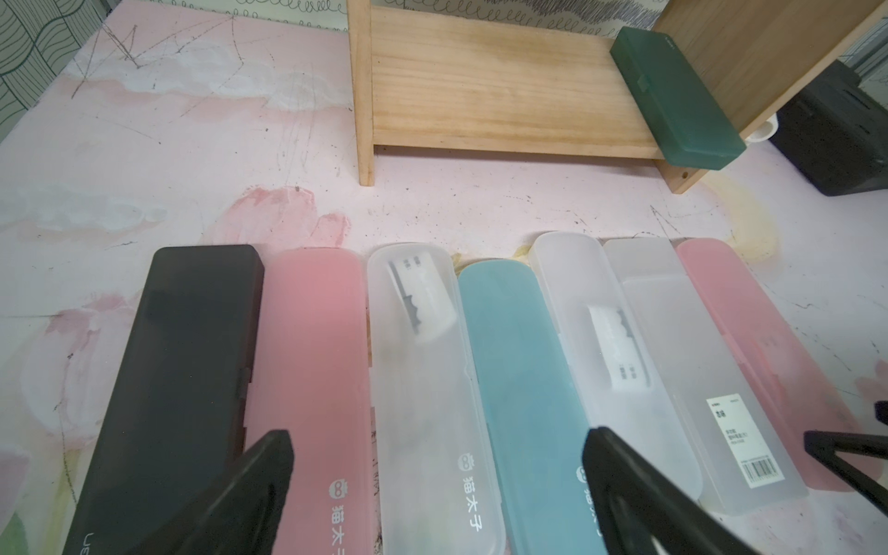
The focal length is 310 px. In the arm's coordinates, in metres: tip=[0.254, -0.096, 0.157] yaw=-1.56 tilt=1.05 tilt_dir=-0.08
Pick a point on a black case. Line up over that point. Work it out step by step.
Black case: at (171, 438)
Where the gripper would land: (410, 466)
Error right in the image ≈ -0.140 m
Error up in the image ≈ 0.013 m
Image right, in the arm's axes = (cos(yaw), sin(yaw)) = (cos(-1.56), sin(-1.56)) = (0.011, -1.000)
Image up, in the arm's axes = (-sin(yaw), cos(yaw)) = (1.000, 0.011)
Move = error right × image right + error up × image up = -0.140 × (0.011, -1.000) + 0.013 × (1.000, 0.011) = (0.011, 0.140) m
Goal = tip + move = (0.254, -0.096) + (0.011, 0.140) = (0.265, 0.044) m
Length of the move = √(0.011² + 0.140²) = 0.140 m
Lined up to begin with (within 0.02 m)? 0.140 ≥ 0.02, so no
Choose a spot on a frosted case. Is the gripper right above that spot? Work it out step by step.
Frosted case: at (439, 492)
Where the gripper would land: (410, 466)
Error right in the image ≈ 0.019 m
Error up in the image ≈ -0.013 m
Image right, in the arm's axes = (cos(yaw), sin(yaw)) = (cos(-1.56), sin(-1.56)) = (0.011, -1.000)
Image up, in the arm's axes = (-sin(yaw), cos(yaw)) = (1.000, 0.011)
Move = error right × image right + error up × image up = 0.019 × (0.011, -1.000) + (-0.013) × (1.000, 0.011) = (-0.013, -0.019) m
Goal = tip + move = (0.254, -0.096) + (-0.013, -0.019) = (0.241, -0.115) m
Length of the move = √((-0.013)² + (-0.019)²) = 0.023 m
Lined up (within 0.02 m)? 0.023 ≥ 0.02, so no
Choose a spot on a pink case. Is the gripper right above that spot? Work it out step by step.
Pink case: at (310, 386)
Where the gripper would land: (410, 466)
Error right in the image ≈ -0.070 m
Error up in the image ≈ 0.043 m
Image right, in the arm's axes = (cos(yaw), sin(yaw)) = (cos(-1.56), sin(-1.56)) = (0.011, -1.000)
Image up, in the arm's axes = (-sin(yaw), cos(yaw)) = (1.000, 0.011)
Move = error right × image right + error up × image up = -0.070 × (0.011, -1.000) + 0.043 × (1.000, 0.011) = (0.042, 0.070) m
Goal = tip + move = (0.254, -0.096) + (0.042, 0.070) = (0.296, -0.026) m
Length of the move = √(0.042² + 0.070²) = 0.082 m
Lined up (within 0.02 m)? 0.082 ≥ 0.02, so no
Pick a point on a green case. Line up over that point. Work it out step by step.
Green case: at (695, 133)
Where the gripper would land: (410, 466)
Error right in the image ≈ 0.262 m
Error up in the image ≈ 0.259 m
Image right, in the arm's axes = (cos(yaw), sin(yaw)) = (cos(-1.56), sin(-1.56)) = (0.011, -1.000)
Image up, in the arm's axes = (-sin(yaw), cos(yaw)) = (1.000, 0.011)
Move = error right × image right + error up × image up = 0.262 × (0.011, -1.000) + 0.259 × (1.000, 0.011) = (0.262, -0.259) m
Goal = tip + move = (0.254, -0.096) + (0.262, -0.259) = (0.516, -0.355) m
Length of the move = √(0.262² + (-0.259)²) = 0.368 m
Lined up to begin with (within 0.02 m)? 0.368 ≥ 0.02, so no
